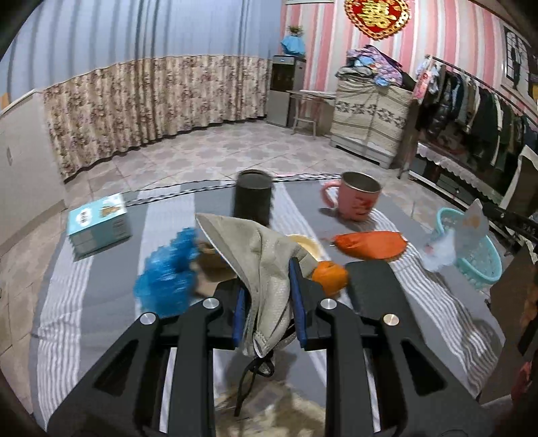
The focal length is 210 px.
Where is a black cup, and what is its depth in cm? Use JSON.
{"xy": [255, 184], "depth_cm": 28.7}
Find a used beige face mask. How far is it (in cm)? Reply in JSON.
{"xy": [269, 301], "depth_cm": 9.2}
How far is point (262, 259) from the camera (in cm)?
10.5
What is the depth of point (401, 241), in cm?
30.5
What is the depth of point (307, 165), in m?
1.70
